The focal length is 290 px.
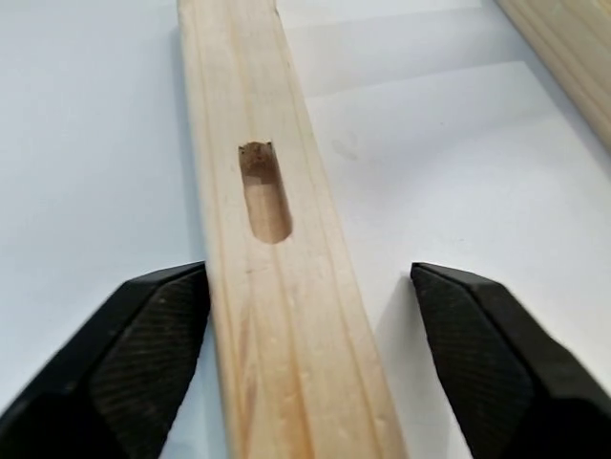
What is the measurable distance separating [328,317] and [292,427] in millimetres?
26

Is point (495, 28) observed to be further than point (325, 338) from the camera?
Yes

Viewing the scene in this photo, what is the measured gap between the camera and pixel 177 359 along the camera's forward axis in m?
0.075

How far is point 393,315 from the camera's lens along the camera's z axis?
0.098 m

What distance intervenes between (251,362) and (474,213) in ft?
0.331

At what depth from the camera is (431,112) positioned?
13.5 cm

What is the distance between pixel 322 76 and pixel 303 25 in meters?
0.037

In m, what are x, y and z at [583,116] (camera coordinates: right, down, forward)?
(0.136, -0.067, 0.142)

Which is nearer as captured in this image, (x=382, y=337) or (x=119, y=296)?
(x=119, y=296)

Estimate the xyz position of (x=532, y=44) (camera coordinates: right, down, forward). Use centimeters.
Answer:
(12.2, -11.5, 15.9)

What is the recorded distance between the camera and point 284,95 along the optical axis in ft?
0.329

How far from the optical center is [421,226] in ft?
0.366

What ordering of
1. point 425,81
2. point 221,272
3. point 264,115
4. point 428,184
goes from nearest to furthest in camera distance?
1. point 221,272
2. point 264,115
3. point 428,184
4. point 425,81

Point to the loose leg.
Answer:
[278,288]

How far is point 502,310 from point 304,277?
0.151 ft

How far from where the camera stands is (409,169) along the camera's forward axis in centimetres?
12.1

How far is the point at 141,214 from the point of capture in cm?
10.8

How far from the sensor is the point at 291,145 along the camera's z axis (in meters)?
0.093
